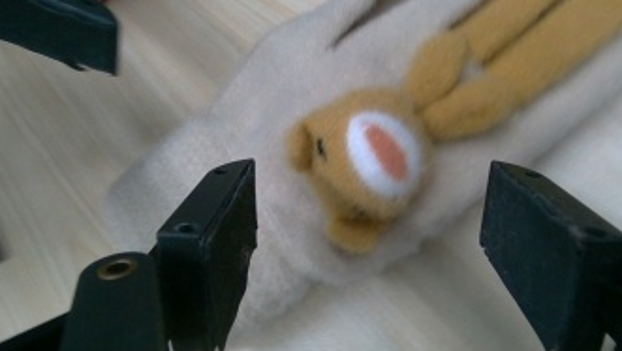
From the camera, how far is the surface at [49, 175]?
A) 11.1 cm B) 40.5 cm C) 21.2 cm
C) 21.2 cm
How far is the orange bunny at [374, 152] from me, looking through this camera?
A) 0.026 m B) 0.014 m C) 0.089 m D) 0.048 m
C) 0.089 m
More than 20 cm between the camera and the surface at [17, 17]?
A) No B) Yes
A) No
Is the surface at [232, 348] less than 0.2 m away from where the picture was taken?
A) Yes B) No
A) Yes
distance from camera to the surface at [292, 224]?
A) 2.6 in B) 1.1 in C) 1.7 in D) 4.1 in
D) 4.1 in
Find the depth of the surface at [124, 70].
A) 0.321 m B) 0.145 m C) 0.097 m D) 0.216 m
D) 0.216 m
